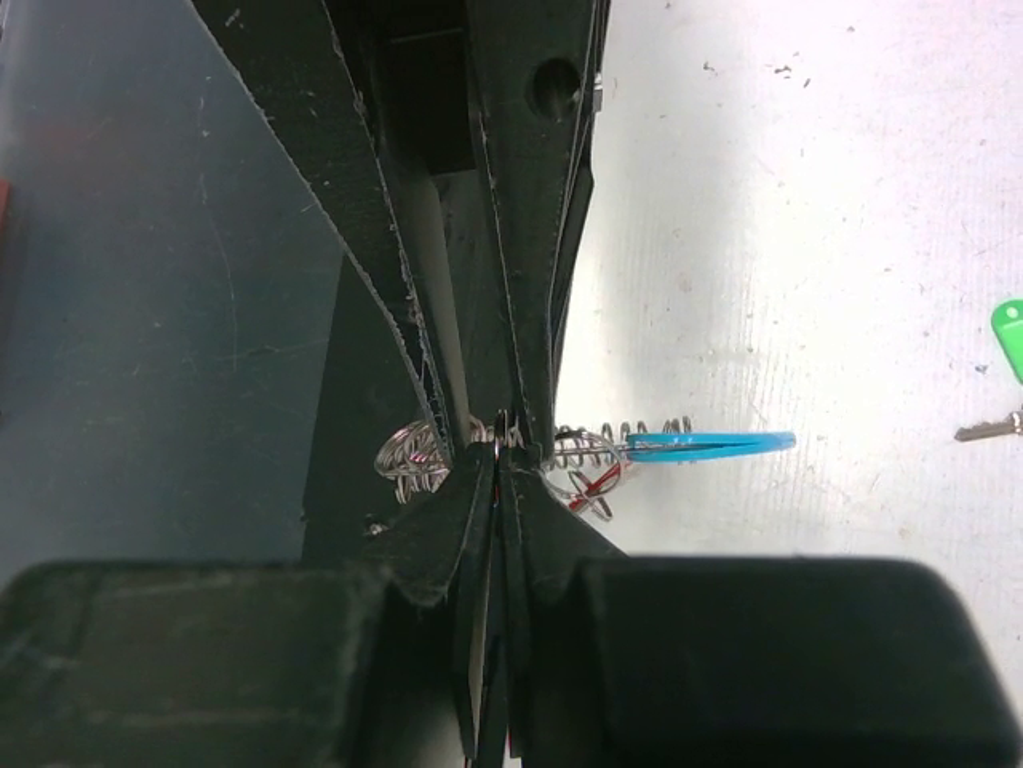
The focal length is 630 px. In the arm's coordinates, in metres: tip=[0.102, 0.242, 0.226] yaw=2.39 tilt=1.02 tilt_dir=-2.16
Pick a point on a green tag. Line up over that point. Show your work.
Green tag: pixel (1007, 320)
Spot straight below the gripper: (601, 463)
Error right in the image ~ 0.211 m
Error up in the image ~ 0.073 m
Image right, in the arm's axes = (cos(yaw), sin(yaw)) = (cos(2.39), sin(2.39)) = (-0.731, 0.683)
Image up, in the arm's axes = (-sin(yaw), cos(yaw)) = (-0.683, -0.731)
Move = error right * image right + error up * image up = 0.211 * (-0.731, 0.683) + 0.073 * (-0.683, -0.731) = (-0.204, 0.091) m
Goal = tip + move = (0.102, 0.242) + (-0.204, 0.091) = (-0.102, 0.333) m
Distance to move = sqrt((-0.204)**2 + 0.091**2) = 0.223 m
Lined up to begin with (within 0.02 m)? 0.223 >= 0.02, so no
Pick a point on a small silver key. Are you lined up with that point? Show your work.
Small silver key: pixel (1011, 424)
Spot straight below the gripper: (601, 463)
Error right in the image ~ 0.208 m
Error up in the image ~ 0.019 m
Image right, in the arm's axes = (cos(yaw), sin(yaw)) = (cos(2.39), sin(2.39)) = (-0.731, 0.683)
Image up, in the arm's axes = (-sin(yaw), cos(yaw)) = (-0.683, -0.731)
Move = error right * image right + error up * image up = 0.208 * (-0.731, 0.683) + 0.019 * (-0.683, -0.731) = (-0.165, 0.128) m
Goal = tip + move = (0.102, 0.242) + (-0.165, 0.128) = (-0.063, 0.370) m
Distance to move = sqrt((-0.165)**2 + 0.128**2) = 0.209 m
Lined up (within 0.02 m)? 0.209 >= 0.02, so no
